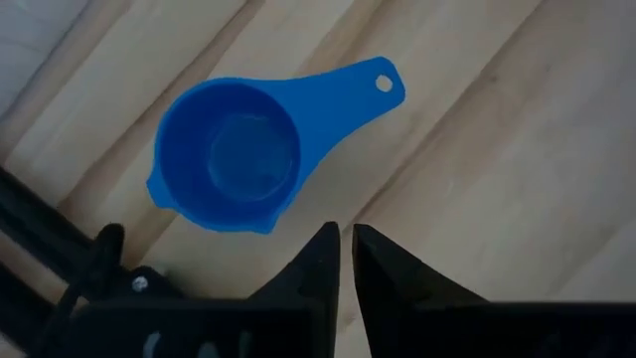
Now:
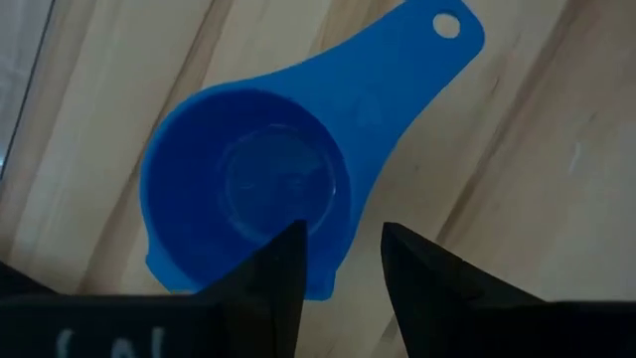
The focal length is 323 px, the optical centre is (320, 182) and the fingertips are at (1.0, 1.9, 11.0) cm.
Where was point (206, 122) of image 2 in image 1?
[213, 100]
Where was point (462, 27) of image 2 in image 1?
[393, 87]
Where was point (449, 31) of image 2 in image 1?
[384, 87]
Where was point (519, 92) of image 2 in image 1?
[425, 138]
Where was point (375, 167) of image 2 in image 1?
[317, 159]
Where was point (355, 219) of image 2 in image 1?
[298, 187]
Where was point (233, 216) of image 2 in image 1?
[212, 170]
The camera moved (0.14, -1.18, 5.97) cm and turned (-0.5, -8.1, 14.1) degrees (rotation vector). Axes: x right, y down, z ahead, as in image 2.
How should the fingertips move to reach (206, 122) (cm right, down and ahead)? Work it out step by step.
Match in image 1: (213, 100)
Lens distortion: small
Corrected for the turn = (213, 100) rotated by (0.5, 8.1, -14.1) degrees = (245, 122)
Parallax in x = 245 - 206 = 39 px
Pixels from centre = 245 - 320 = -75 px
Depth = (focal length · move right - pixels from centre · move ahead) / parallax = (323 · 0.14 - (-75) · 5.97) / 39 = (45.22 - (-447.75)) / 39 = 492.97 / 39 = 12.6 cm
Right of the camera = (x - centre x) · depth / focal length = (206 - 320) · 12.6 / 323 = -4.4 cm
Down from the camera = (y - centre y) · depth / focal length = (122 - 182) · 12.6 / 323 = -2.3 cm
From the fingertips = (right, down, depth) - fingertips = (-4.4, -2.3, 12.6) - (1.0, 1.9, 11.0) = (-5.4, -4.2, 1.6) cm
If I closed now, would that point be between the fingertips? no
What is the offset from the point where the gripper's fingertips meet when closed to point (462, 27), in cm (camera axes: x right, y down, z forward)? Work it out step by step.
Match in image 1: (393, 87)
Lens distortion: small
Corrected for the turn = (393, 87) rotated by (0.5, 8.1, -14.1) degrees = (415, 59)
Parallax in x = 415 - 462 = -47 px
Pixels from centre = 415 - 320 = 95 px
Depth = (focal length · move right - pixels from centre · move ahead) / parallax = (323 · 0.14 - 95 · 5.97) / (-47) = (45.22 - 567.15) / (-47) = -521.93 / (-47) = 11.1 cm
Right of the camera = (x - centre x) · depth / focal length = (462 - 320) · 11.1 / 323 = 4.9 cm
Down from the camera = (y - centre y) · depth / focal length = (27 - 182) · 11.1 / 323 = -5.3 cm
From the fingertips = (right, down, depth) - fingertips = (4.9, -5.3, 11.1) - (1.0, 1.9, 11.0) = (3.9, -7.2, 0.1) cm
If I closed now, would that point be between the fingertips? no
